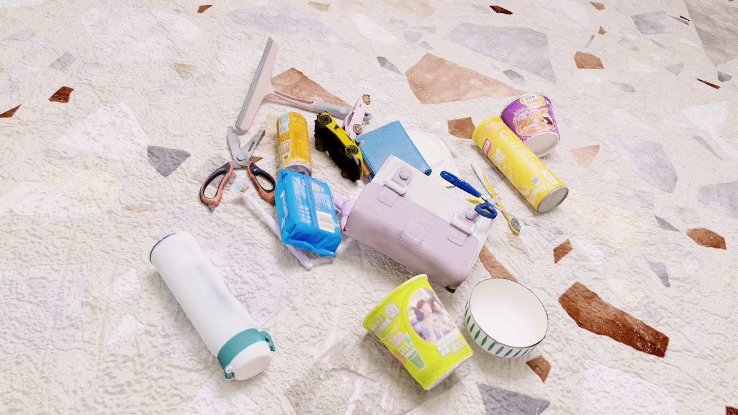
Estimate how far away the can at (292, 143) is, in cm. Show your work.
Opposite edges: (292, 111), (296, 171)
Actual size across the view ≈ 10.9 cm
Size in pixels = √((296 − 292)² + (171 − 111)²) = 60 px
Focal length ≈ 530 px
Depth = focal length × actual size ÷ size in pixels = 530 × 10.9 ÷ 60 = 96.3 cm
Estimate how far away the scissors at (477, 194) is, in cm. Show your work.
Opposite edges: (444, 171), (528, 225)
Actual size across the view ≈ 16.0 cm
Size in pixels = √((528 − 444)² + (225 − 171)²) = 100 px
Depth = focal length × actual size ÷ size in pixels = 530 × 16.0 ÷ 100 = 84.8 cm
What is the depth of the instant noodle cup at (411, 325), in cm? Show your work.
Opposite edges: (389, 292), (456, 369)
Actual size across the view ≈ 13.6 cm
Size in pixels = √((456 − 389)² + (369 − 292)²) = 102 px
Depth = focal length × actual size ÷ size in pixels = 530 × 13.6 ÷ 102 = 70.7 cm
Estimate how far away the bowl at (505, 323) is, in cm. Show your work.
Opposite edges: (464, 316), (547, 316)
Actual size across the view ≈ 12.1 cm
Size in pixels = 547 − 464 = 83 px
Depth = focal length × actual size ÷ size in pixels = 530 × 12.1 ÷ 83 = 77.3 cm
